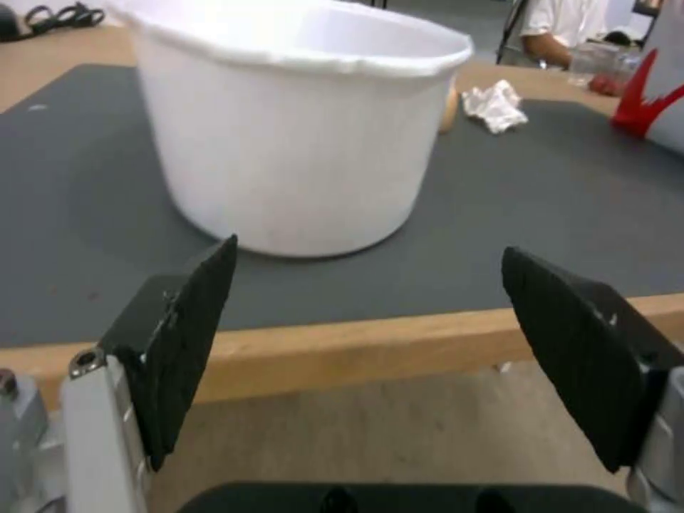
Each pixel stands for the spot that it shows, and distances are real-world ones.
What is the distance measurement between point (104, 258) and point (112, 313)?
1.51 inches

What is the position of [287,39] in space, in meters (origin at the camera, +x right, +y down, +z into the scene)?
(-0.047, -0.145, 0.306)

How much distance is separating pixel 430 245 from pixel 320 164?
0.332 ft

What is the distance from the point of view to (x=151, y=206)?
0.229 meters

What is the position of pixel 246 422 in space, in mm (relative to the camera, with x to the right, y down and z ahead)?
(-274, 354, 1001)

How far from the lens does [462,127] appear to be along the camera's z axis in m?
0.421

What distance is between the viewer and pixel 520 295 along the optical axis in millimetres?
115

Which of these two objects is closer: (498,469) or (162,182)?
(162,182)

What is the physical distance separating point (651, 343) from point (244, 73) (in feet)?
0.478

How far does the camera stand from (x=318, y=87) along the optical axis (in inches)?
5.74

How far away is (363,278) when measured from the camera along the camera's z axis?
203 millimetres

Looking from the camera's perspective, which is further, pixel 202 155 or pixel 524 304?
pixel 202 155

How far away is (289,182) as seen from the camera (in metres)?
0.172

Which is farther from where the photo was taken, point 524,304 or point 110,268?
point 110,268

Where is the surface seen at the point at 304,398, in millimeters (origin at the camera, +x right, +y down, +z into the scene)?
(-114, 326, 1081)

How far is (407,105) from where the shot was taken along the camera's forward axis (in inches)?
6.62

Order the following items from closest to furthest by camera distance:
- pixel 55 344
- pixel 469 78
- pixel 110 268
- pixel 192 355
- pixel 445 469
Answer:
1. pixel 192 355
2. pixel 55 344
3. pixel 110 268
4. pixel 469 78
5. pixel 445 469

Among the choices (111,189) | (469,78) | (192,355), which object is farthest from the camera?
(469,78)

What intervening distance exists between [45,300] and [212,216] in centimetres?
8.3

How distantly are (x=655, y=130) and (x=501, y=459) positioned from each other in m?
0.763

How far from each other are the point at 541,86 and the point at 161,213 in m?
0.720

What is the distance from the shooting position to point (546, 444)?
103.2 centimetres

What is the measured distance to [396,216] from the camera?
0.222 m
